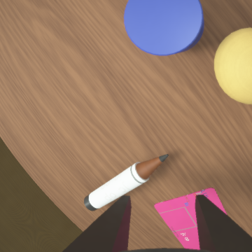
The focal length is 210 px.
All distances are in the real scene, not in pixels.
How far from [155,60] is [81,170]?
11.4 centimetres

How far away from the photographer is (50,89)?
0.17 meters

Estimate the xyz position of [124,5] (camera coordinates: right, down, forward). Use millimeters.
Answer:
(-4, -76, 121)

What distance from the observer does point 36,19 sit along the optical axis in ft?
0.48

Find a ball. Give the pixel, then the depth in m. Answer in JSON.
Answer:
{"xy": [251, 66], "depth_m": 0.075}

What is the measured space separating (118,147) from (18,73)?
0.11 meters

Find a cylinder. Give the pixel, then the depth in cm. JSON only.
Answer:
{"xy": [164, 25], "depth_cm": 8.3}

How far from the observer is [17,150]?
21.2 cm

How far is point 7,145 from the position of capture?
215 mm

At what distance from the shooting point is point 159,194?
0.540 feet

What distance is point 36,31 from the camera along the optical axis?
5.96 inches

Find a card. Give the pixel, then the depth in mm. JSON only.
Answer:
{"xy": [185, 215], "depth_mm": 163}

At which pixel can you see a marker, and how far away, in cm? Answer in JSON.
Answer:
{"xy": [123, 182], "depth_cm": 15.3}

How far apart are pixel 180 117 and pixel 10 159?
49.9 cm

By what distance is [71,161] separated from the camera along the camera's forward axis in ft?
0.61

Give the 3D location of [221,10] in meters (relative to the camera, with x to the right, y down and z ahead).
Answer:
(0.053, -0.068, 0.102)

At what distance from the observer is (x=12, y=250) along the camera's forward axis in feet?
1.19
